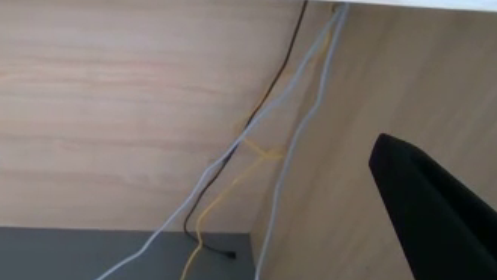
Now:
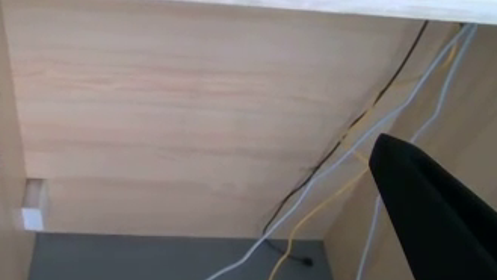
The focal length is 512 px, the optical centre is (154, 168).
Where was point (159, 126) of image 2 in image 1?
[59, 116]
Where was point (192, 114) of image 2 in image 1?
[90, 104]
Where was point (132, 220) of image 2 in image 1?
[53, 212]
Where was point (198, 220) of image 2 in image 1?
[120, 212]
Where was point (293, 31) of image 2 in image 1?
[172, 19]
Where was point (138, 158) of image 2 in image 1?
[46, 149]
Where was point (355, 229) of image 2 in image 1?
[270, 221]
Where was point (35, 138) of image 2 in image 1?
out of view
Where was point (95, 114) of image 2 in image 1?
out of view
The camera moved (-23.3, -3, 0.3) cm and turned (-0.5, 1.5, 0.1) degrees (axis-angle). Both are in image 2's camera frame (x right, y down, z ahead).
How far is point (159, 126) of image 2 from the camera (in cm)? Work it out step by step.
In image 1: (59, 116)
Lens distortion: small
Corrected for the turn = (59, 116) rotated by (0.5, -1.5, -0.1) degrees = (45, 111)
Disparity in x = 45 - 159 = -114 px
Pixels from centre = 45 - 154 = -109 px
Depth = (focal length * move right - pixels from centre * move ahead) / disparity = (512 * (-23.3) - (-109) * 0.3) / (-114) = (-11929.6 - (-32.7)) / (-114) = -11896.9 / (-114) = 104.4 cm
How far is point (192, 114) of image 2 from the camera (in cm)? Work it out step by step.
In image 1: (90, 104)
Lens distortion: small
Corrected for the turn = (90, 104) rotated by (0.5, -1.5, -0.1) degrees = (76, 99)
Disparity in x = 76 - 192 = -116 px
Pixels from centre = 76 - 154 = -78 px
Depth = (focal length * move right - pixels from centre * move ahead) / disparity = (512 * (-23.3) - (-78) * 0.3) / (-116) = (-11929.6 - (-23.4)) / (-116) = -11906.2 / (-116) = 102.6 cm
